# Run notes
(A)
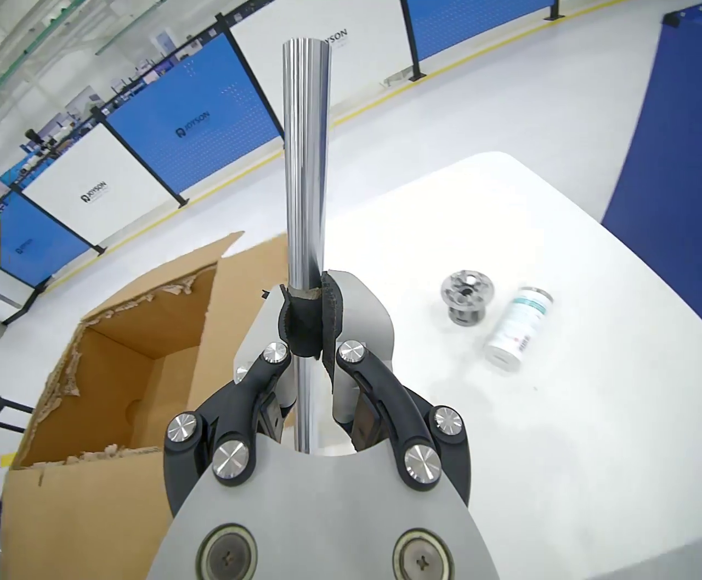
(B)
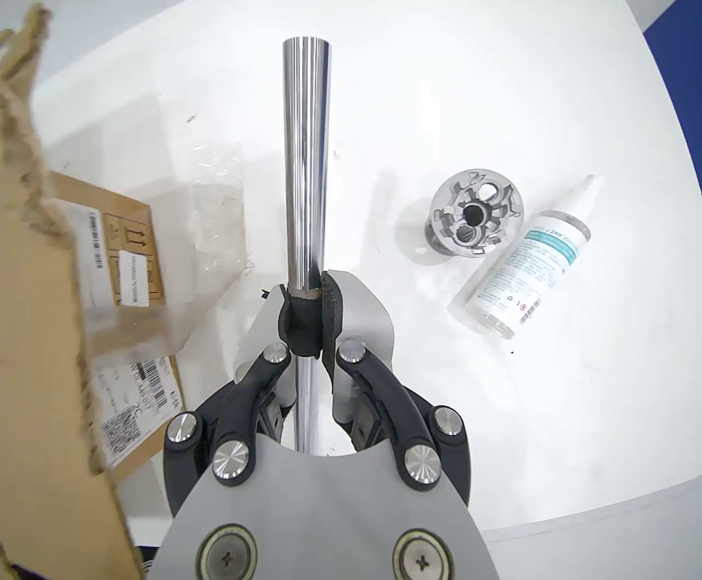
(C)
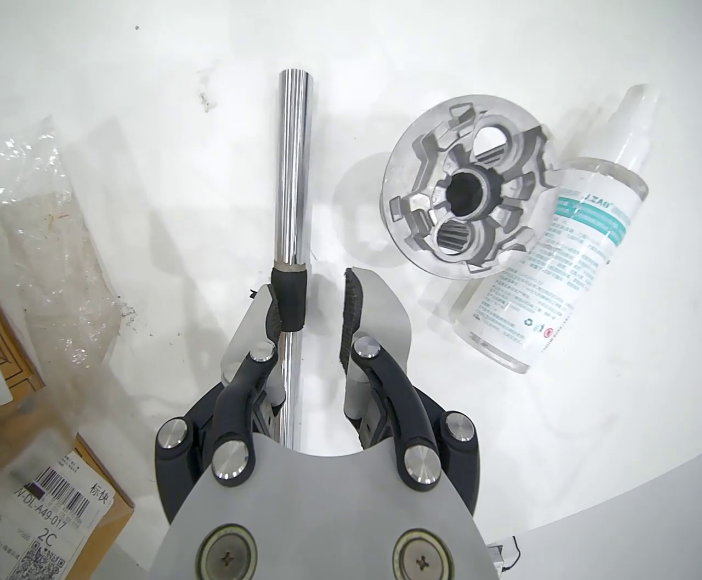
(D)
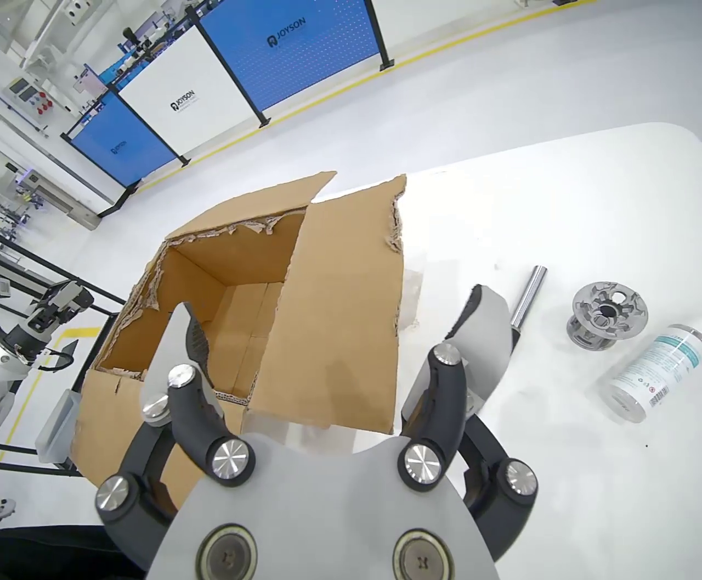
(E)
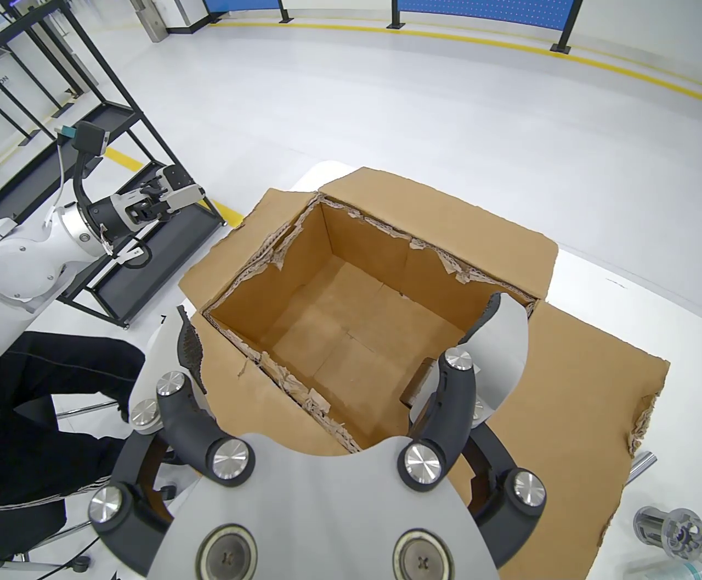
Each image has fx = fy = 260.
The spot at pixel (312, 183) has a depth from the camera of 0.6 metres.
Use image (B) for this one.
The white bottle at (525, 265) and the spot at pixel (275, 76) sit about 0.3 metres from each other.
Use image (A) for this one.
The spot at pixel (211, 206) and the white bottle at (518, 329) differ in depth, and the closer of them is the white bottle at (518, 329).
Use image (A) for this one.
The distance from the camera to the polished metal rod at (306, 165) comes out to 0.1 metres.
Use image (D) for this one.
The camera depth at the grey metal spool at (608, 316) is 0.2 metres.
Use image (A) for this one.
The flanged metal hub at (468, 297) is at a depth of 0.3 metres.
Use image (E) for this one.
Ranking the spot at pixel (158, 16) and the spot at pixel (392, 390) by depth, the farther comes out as the spot at pixel (158, 16).
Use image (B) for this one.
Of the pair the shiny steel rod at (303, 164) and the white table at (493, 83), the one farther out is the white table.
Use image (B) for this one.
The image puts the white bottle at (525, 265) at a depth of 0.2 metres.
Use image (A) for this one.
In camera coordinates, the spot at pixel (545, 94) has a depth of 1.7 metres.
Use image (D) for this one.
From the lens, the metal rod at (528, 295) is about 0.3 metres away.
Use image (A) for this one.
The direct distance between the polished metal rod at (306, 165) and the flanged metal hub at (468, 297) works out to 0.3 metres.
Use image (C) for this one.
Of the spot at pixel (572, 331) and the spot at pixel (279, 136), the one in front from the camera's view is the spot at pixel (279, 136).
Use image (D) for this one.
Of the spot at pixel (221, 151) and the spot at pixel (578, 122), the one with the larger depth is the spot at pixel (221, 151).
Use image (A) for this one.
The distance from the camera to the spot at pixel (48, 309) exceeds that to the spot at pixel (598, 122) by 1.5 metres.
